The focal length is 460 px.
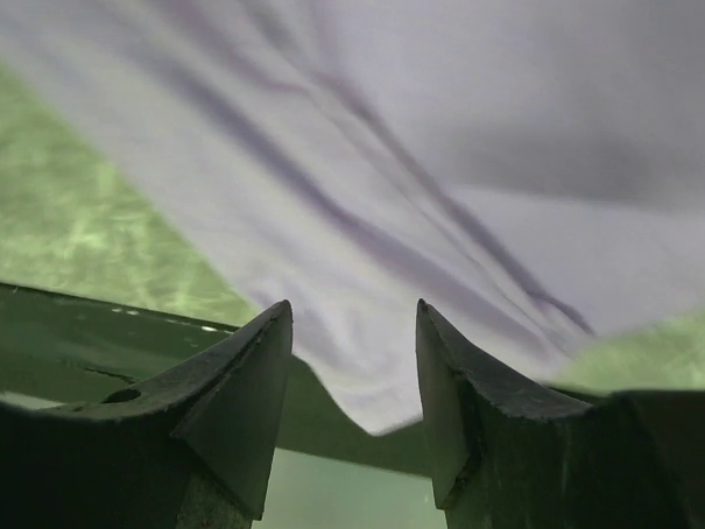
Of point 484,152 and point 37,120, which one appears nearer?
point 484,152

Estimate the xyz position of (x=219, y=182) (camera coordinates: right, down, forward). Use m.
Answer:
(-0.064, -0.040, 0.224)

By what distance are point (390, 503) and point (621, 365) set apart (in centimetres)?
22.1

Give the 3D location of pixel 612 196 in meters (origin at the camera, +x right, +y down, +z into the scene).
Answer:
(0.109, -0.029, 0.187)

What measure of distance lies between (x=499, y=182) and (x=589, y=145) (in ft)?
0.122

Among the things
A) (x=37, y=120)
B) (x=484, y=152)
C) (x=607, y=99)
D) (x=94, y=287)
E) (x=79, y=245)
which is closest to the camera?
(x=607, y=99)

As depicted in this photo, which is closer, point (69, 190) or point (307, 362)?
point (69, 190)

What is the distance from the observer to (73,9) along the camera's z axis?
18.6 cm

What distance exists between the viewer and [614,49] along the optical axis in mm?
156

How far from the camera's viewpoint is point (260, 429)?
108mm

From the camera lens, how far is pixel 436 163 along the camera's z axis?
0.195 m

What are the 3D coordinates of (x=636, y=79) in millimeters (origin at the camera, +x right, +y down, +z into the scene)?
(103, -67, 160)

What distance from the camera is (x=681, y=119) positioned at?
16.4 centimetres

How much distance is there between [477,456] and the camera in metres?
0.064

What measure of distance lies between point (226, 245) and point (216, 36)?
10.5 centimetres

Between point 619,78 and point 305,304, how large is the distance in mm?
183

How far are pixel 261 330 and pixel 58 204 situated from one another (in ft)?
0.666

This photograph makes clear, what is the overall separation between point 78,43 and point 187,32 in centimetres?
5.2

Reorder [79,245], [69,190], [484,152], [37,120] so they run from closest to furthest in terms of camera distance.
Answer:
[484,152], [37,120], [69,190], [79,245]

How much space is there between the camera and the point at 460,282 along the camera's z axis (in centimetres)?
22.9

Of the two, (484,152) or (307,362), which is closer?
(484,152)

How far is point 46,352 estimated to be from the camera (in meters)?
0.339

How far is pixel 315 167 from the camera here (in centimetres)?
20.8
